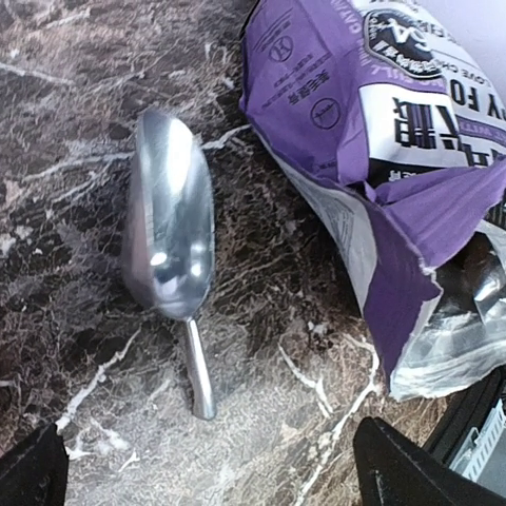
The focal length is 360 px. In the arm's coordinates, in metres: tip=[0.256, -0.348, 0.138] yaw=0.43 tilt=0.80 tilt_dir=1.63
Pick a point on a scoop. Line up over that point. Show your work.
Scoop: pixel (169, 227)
Spot straight below the gripper: (139, 406)
Gap right in the picture ≈ 0.000 m
Gap up in the picture ≈ 0.087 m
Picture right, in the arm's axes = (cos(yaw), sin(yaw)) = (cos(0.43), sin(0.43)) = (0.909, 0.417)
Picture up, in the arm's axes = (-sin(yaw), cos(yaw)) = (-0.417, 0.909)
Move = gap right × picture right + gap up × picture up = 0.000 × (0.909, 0.417) + 0.087 × (-0.417, 0.909) = (-0.036, 0.079) m
New position = tip + move = (0.256, -0.348) + (-0.036, 0.079) = (0.220, -0.269) m
Length of the move = √((-0.036)² + 0.079²) = 0.087 m
Lined up to begin with (within 0.02 m)? 0.087 ≥ 0.02, so no
